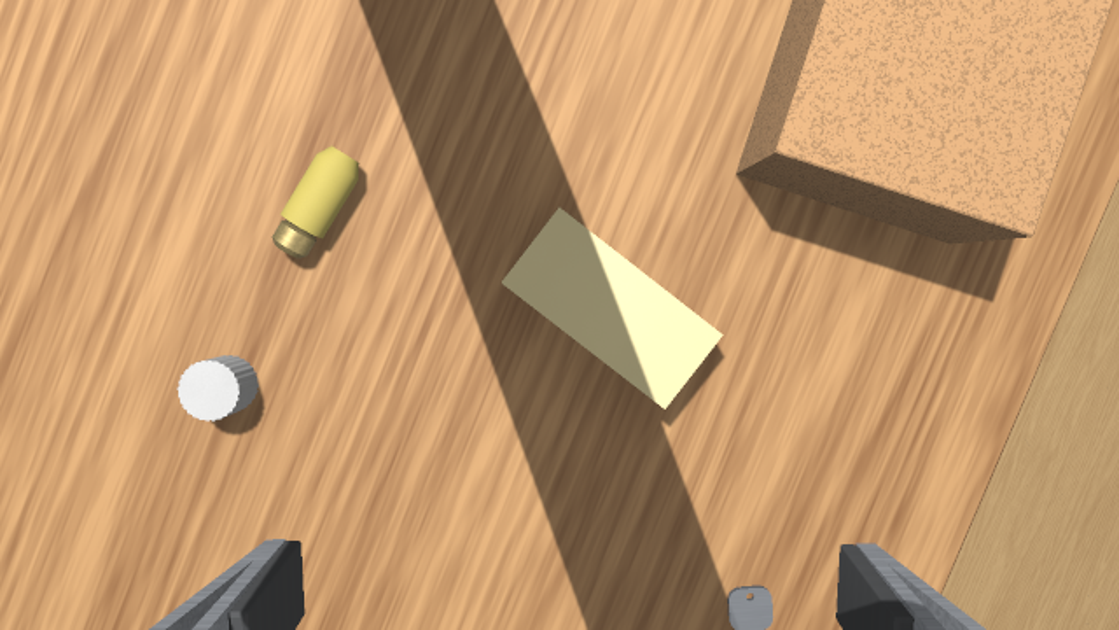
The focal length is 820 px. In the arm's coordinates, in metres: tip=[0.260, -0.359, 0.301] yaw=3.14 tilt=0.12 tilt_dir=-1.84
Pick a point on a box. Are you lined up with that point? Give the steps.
Box: at (925, 109)
Where the gripper would land: (552, 363)
Offset right in the picture: about 0.152 m
Offset up in the picture: about 0.111 m
Picture right, in the arm's axes = (cos(yaw), sin(yaw)) = (cos(3.14), sin(3.14)) = (-1.000, 0.002)
Picture up, in the arm's axes = (-sin(yaw), cos(yaw)) = (-0.002, -1.000)
Move = offset right * picture right + offset up * picture up = 0.152 * (-1.000, 0.002) + 0.111 * (-0.002, -1.000) = (-0.152, -0.111) m
New position = tip + move = (0.260, -0.359) + (-0.152, -0.111) = (0.108, -0.470) m
Length of the move = sqrt((-0.152)^2 + (-0.111)^2) = 0.188 m
Lined up (within 0.02 m)? 0.188 >= 0.02, so no
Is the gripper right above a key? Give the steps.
Key: at (750, 609)
Where the gripper would land: (552, 363)
Offset right in the picture: about 0.099 m
Offset up in the picture: about -0.124 m
Picture right, in the arm's axes = (cos(yaw), sin(yaw)) = (cos(3.14), sin(3.14)) = (-1.000, 0.002)
Picture up, in the arm's axes = (-sin(yaw), cos(yaw)) = (-0.002, -1.000)
Move = offset right * picture right + offset up * picture up = 0.099 * (-1.000, 0.002) + (-0.124) * (-0.002, -1.000) = (-0.099, 0.124) m
New position = tip + move = (0.260, -0.359) + (-0.099, 0.124) = (0.161, -0.235) m
Length of the move = sqrt((-0.099)^2 + 0.124^2) = 0.159 m
Lined up (within 0.02 m)? 0.159 >= 0.02, so no
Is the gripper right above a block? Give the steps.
Block: at (612, 308)
Where the gripper would land: (552, 363)
Offset right in the picture: about 0.028 m
Offset up in the picture: about 0.028 m
Picture right, in the arm's axes = (cos(yaw), sin(yaw)) = (cos(3.14), sin(3.14)) = (-1.000, 0.002)
Picture up, in the arm's axes = (-sin(yaw), cos(yaw)) = (-0.002, -1.000)
Move = offset right * picture right + offset up * picture up = 0.028 * (-1.000, 0.002) + 0.028 * (-0.002, -1.000) = (-0.028, -0.028) m
New position = tip + move = (0.260, -0.359) + (-0.028, -0.028) = (0.232, -0.387) m
Length of the move = sqrt((-0.028)^2 + (-0.028)^2) = 0.040 m
Lined up (within 0.02 m)? 0.040 >= 0.02, so no
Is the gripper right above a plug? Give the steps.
Plug: at (315, 202)
Where the gripper would land: (552, 363)
Offset right in the picture: about -0.109 m
Offset up in the picture: about 0.078 m
Picture right, in the arm's axes = (cos(yaw), sin(yaw)) = (cos(3.14), sin(3.14)) = (-1.000, 0.002)
Picture up, in the arm's axes = (-sin(yaw), cos(yaw)) = (-0.002, -1.000)
Move = offset right * picture right + offset up * picture up = -0.109 * (-1.000, 0.002) + 0.078 * (-0.002, -1.000) = (0.109, -0.078) m
New position = tip + move = (0.260, -0.359) + (0.109, -0.078) = (0.369, -0.437) m
Length of the move = sqrt(0.109^2 + (-0.078)^2) = 0.134 m
Lined up (within 0.02 m)? 0.134 >= 0.02, so no
